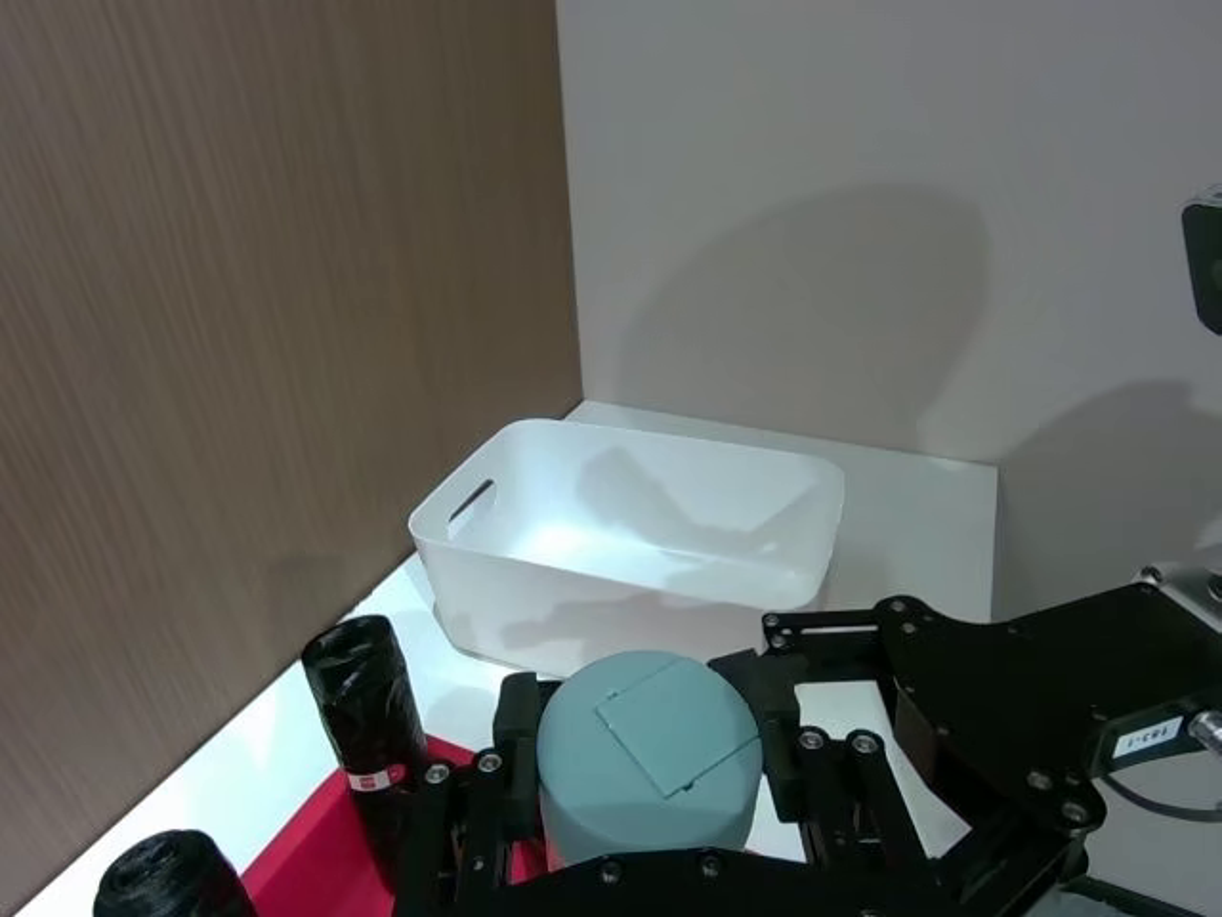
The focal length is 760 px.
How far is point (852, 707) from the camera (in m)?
0.520
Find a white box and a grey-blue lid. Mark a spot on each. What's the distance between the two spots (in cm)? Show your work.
White box: pixel (478, 512), depth ~ 64.5 cm
Grey-blue lid: pixel (646, 738), depth ~ 16.8 cm
Gap across the image ~ 12.4 cm
Depth gap = 64.5 - 16.8 = 47.7 cm
Distance = sqrt(gap across the image**2 + depth gap**2) = sqrt(12.4**2 + 47.7**2) = 49.3 cm
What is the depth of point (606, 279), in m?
0.877
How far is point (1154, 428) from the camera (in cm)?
69.2
